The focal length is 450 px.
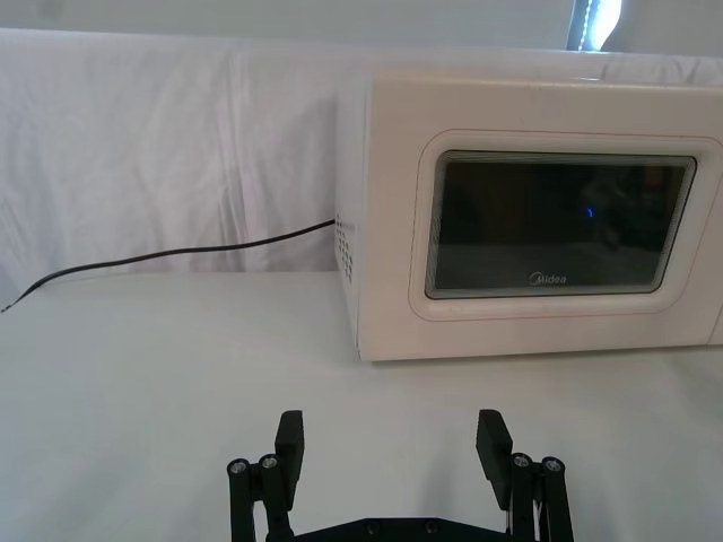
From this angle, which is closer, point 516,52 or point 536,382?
point 536,382

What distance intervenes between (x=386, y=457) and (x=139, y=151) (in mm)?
530

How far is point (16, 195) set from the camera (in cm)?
61.7

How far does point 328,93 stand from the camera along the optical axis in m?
0.62

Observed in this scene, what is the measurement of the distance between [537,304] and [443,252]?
0.10 meters

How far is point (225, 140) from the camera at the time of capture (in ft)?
2.03

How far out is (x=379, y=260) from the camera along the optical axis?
360 mm

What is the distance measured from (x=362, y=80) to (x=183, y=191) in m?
0.40

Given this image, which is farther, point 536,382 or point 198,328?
point 198,328

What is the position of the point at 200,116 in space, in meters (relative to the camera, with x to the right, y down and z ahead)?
(-0.224, -0.209, 0.606)

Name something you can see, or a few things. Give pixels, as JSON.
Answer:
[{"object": "black cable", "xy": [173, 252]}]

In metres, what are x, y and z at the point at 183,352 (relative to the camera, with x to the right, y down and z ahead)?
(-0.179, 0.081, 0.439)

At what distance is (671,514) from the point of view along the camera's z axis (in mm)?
281

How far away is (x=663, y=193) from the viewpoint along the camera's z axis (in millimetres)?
378

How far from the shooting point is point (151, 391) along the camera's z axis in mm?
384

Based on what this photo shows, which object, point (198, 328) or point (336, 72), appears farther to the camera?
point (336, 72)

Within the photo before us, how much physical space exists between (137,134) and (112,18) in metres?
0.33

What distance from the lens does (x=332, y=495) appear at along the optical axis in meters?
0.29
